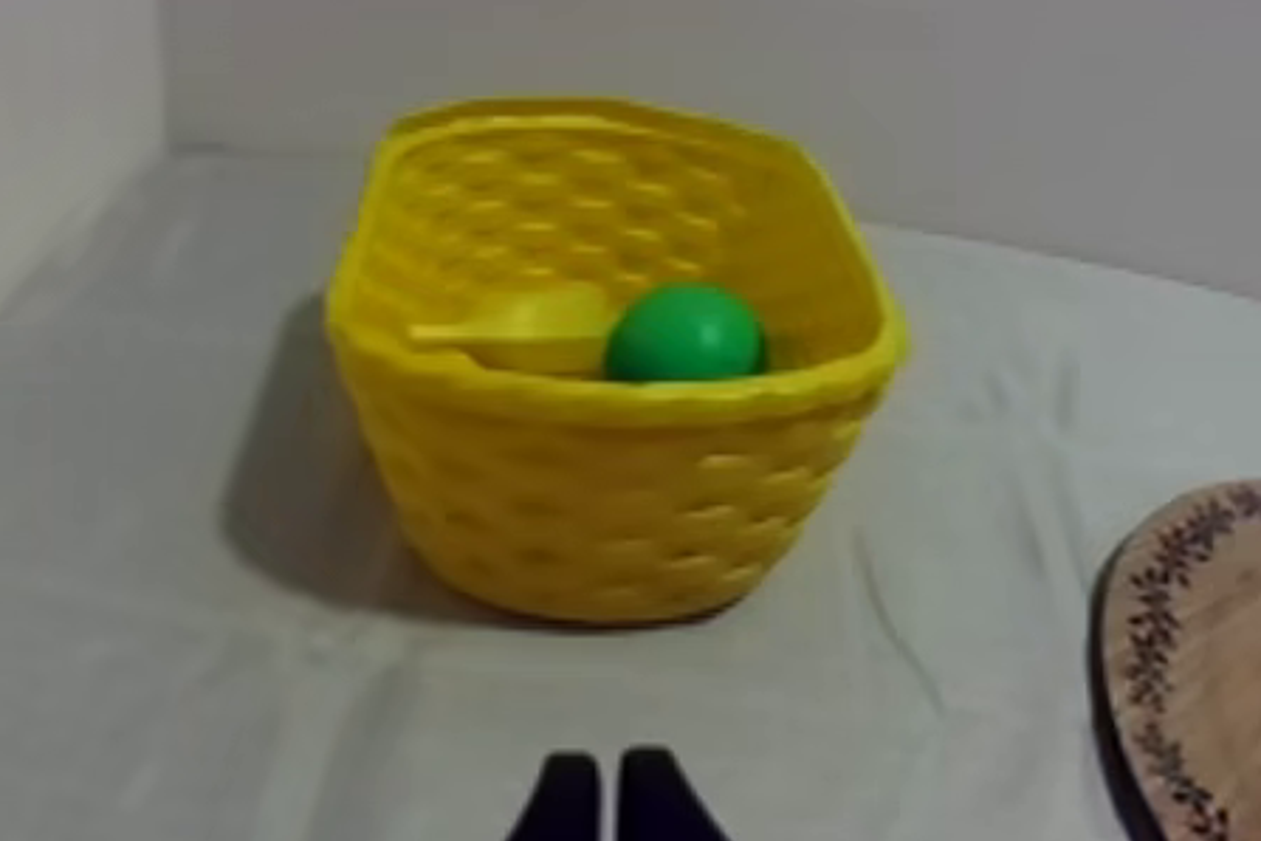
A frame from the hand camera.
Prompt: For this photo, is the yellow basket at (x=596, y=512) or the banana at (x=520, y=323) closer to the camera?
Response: yellow basket

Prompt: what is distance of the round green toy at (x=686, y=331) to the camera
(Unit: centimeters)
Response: 43

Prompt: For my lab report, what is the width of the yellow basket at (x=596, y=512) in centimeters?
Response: 17

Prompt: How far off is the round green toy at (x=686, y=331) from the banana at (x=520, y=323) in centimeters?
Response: 11

